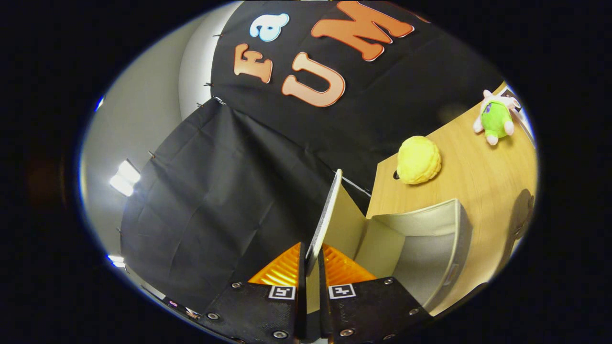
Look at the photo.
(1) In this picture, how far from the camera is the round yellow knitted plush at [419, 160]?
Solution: 14.0 inches.
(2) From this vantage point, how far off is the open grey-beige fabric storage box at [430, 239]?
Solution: 9.9 inches.
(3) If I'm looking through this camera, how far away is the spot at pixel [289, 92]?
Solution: 28.7 inches.
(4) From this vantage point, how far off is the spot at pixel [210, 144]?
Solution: 36.3 inches.
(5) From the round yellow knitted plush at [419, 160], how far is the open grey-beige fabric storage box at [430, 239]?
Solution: 9.5 inches.
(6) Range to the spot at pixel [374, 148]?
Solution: 31.0 inches.
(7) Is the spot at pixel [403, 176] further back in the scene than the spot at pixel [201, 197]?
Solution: No.
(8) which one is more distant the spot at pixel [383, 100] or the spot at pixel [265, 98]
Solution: The spot at pixel [265, 98].
